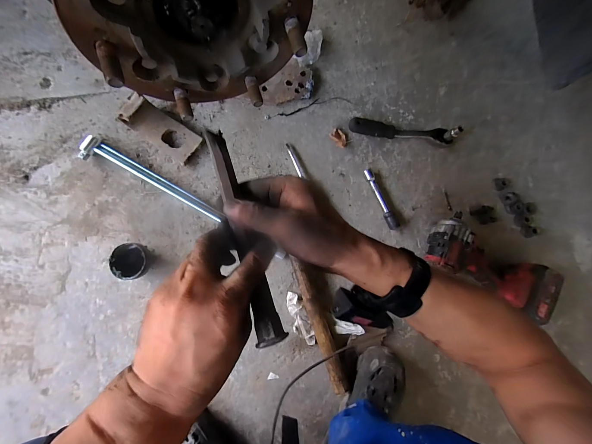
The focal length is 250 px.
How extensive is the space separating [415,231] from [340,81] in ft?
1.310

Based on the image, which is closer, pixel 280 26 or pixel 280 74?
pixel 280 26

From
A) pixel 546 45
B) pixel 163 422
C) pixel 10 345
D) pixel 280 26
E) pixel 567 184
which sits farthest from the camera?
pixel 567 184

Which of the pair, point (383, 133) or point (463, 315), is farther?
point (383, 133)

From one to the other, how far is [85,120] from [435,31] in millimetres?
855

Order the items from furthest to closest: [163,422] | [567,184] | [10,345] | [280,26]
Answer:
[567,184] > [10,345] > [280,26] > [163,422]

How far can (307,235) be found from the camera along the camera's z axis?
0.206 metres

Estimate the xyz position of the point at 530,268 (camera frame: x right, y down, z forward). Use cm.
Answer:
(48.8, 9.7, 52.7)

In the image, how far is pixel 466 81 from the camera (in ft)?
2.059

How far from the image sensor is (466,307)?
25.2 centimetres

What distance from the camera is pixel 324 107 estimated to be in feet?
1.983

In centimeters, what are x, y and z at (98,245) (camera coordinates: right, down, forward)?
(-41.0, 4.9, 52.6)

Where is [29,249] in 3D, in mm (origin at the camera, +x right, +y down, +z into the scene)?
(-540, 55, 514)

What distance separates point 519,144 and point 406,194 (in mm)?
314

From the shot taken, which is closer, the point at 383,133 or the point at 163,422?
the point at 163,422

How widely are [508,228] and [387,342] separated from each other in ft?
1.334

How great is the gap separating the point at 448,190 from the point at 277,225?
1.790 feet

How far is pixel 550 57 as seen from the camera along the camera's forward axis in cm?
34.7

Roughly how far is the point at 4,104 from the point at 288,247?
0.746 metres

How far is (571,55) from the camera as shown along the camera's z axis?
319 millimetres

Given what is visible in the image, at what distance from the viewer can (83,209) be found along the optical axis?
532 mm

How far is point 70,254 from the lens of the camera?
519mm

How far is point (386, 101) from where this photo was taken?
61.3 cm
